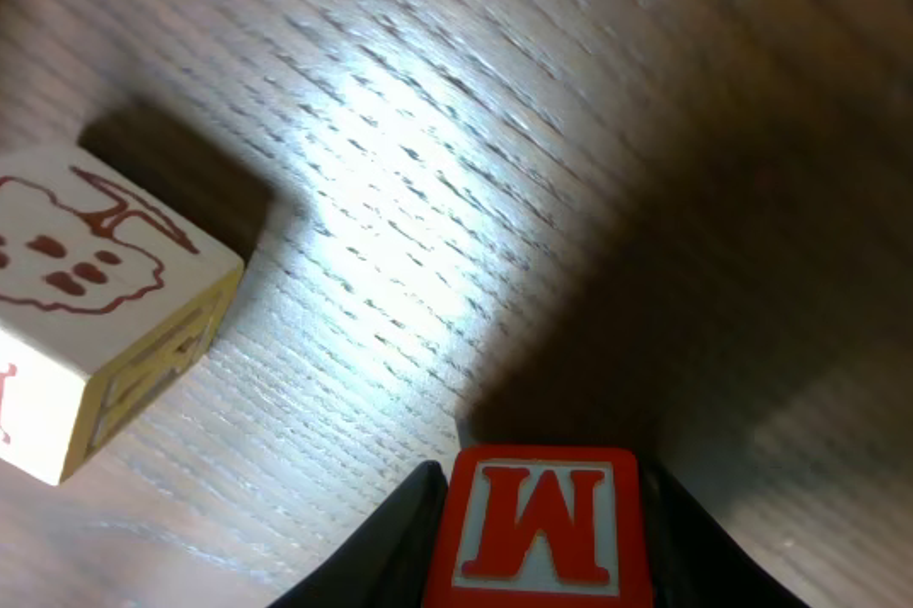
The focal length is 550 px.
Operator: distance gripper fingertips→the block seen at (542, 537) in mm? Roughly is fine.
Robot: 19 mm.
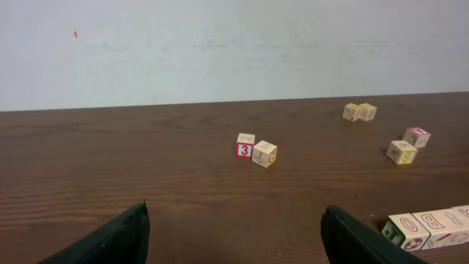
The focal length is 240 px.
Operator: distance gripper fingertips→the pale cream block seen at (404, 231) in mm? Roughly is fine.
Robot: 260 mm.
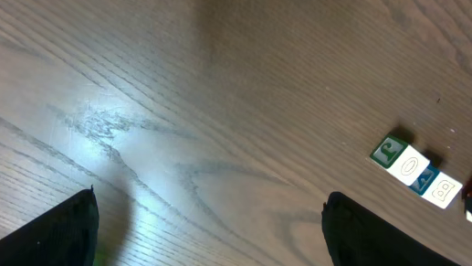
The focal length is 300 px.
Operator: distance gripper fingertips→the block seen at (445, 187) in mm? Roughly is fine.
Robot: 289 mm.
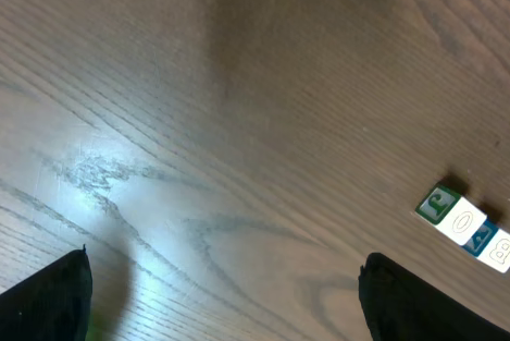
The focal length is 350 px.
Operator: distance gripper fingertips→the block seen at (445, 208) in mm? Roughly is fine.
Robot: 245 mm.
